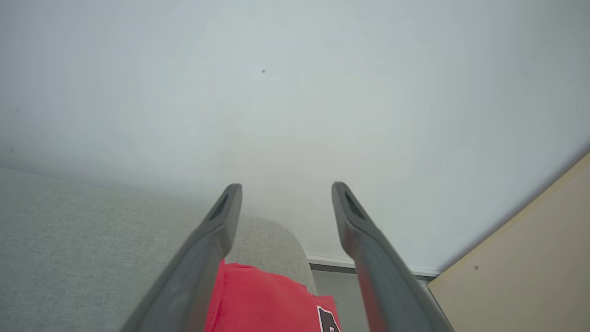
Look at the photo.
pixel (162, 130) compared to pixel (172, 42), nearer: Pixel (172, 42).
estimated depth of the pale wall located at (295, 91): 40.9 cm.
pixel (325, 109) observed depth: 43.6 cm.
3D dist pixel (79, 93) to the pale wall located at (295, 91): 36.5 cm.
